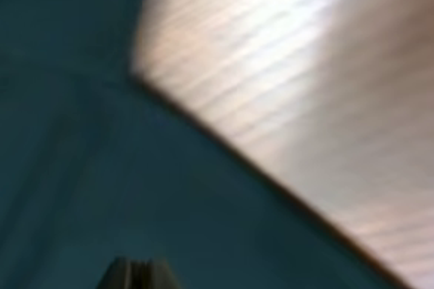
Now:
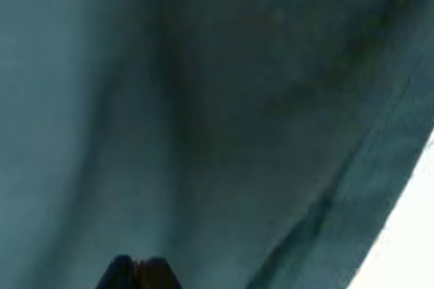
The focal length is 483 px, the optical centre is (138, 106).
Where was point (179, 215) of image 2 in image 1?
[278, 200]
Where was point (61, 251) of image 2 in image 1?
[194, 211]
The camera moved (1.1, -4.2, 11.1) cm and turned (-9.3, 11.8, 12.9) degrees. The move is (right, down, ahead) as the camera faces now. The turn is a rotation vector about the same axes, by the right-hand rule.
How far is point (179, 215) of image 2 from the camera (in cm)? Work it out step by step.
Same point in image 1: (278, 200)
Lens distortion: small
Corrected for the turn = (278, 200) rotated by (9.3, -11.8, -12.9) degrees = (182, 98)
Parallax in y = 98 - 215 = -117 px
Pixels from centre = 98 - 106 = -8 px
Depth = (focal length · move down - pixels from centre · move ahead) / parallax = (483 · (-4.2) - (-8) · 11.1) / (-117) = (-2028.6 - (-88.8)) / (-117) = -1939.8 / (-117) = 16.6 cm
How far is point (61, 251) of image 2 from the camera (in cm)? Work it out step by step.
Same point in image 1: (194, 211)
Lens distortion: small
Corrected for the turn = (194, 211) rotated by (9.3, -11.8, -12.9) degrees = (107, 127)
Parallax in y = 127 - 251 = -124 px
Pixels from centre = 127 - 106 = 21 px
Depth = (focal length · move down - pixels from centre · move ahead) / parallax = (483 · (-4.2) - 21 · 11.1) / (-124) = (-2028.6 - 233.1) / (-124) = -2261.7 / (-124) = 18.2 cm
